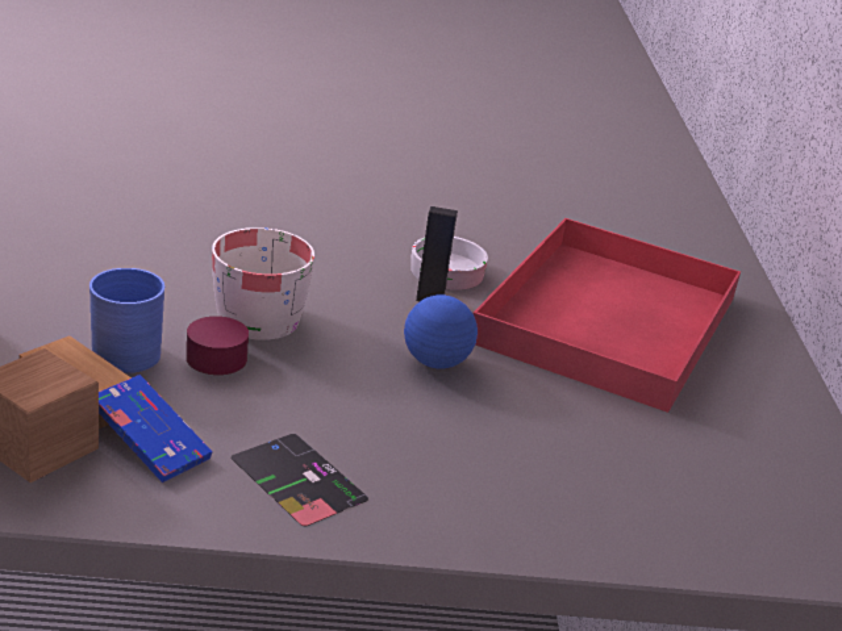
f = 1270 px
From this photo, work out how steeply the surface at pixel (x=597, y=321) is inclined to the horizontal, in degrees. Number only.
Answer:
0
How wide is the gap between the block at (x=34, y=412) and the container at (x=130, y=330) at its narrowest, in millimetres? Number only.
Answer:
67
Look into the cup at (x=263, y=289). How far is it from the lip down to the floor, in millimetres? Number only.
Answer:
58
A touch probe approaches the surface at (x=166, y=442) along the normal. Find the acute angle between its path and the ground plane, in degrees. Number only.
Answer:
74
